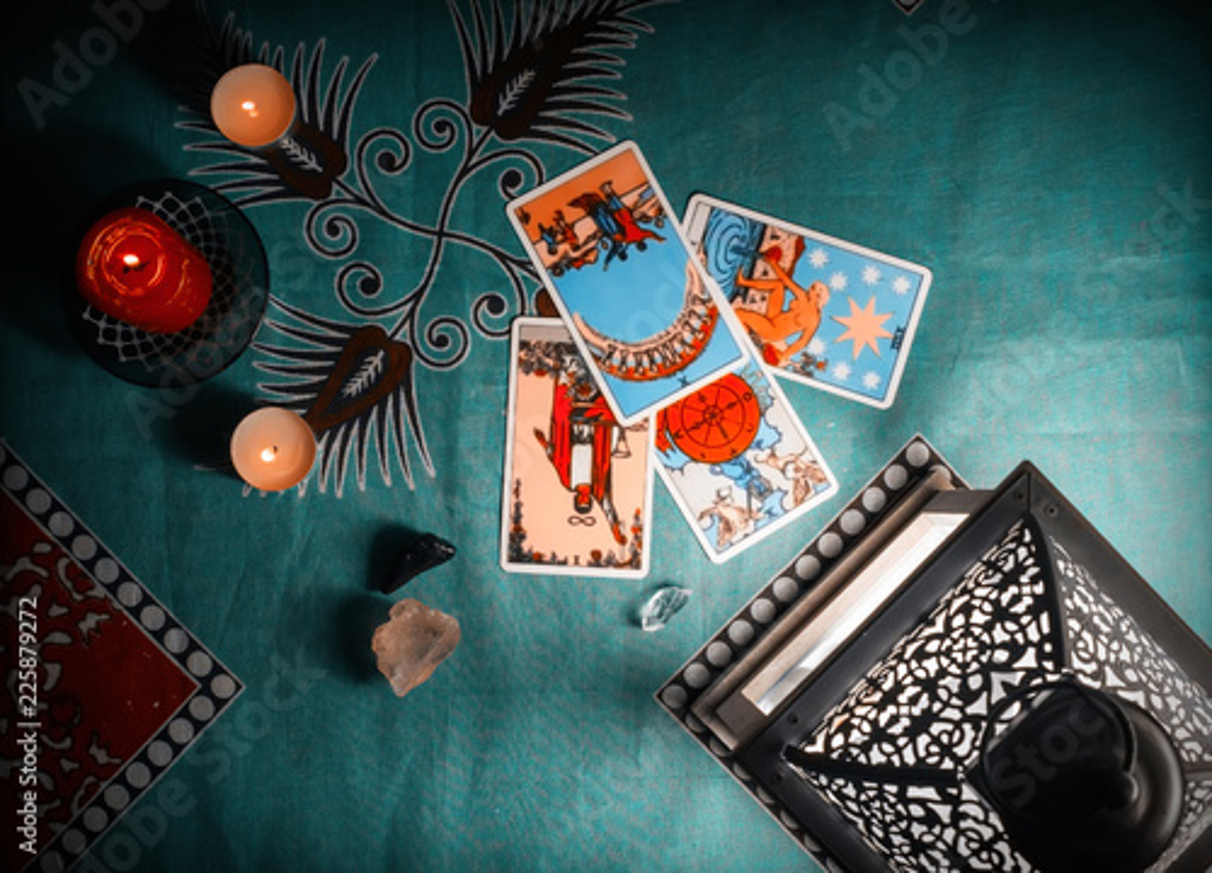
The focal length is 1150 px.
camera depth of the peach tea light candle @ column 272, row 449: 0.528 meters
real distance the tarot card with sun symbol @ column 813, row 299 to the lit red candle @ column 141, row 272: 0.308 meters
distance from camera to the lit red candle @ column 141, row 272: 0.503 meters
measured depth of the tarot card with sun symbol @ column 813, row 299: 0.559 meters
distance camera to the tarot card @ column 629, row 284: 0.558 meters
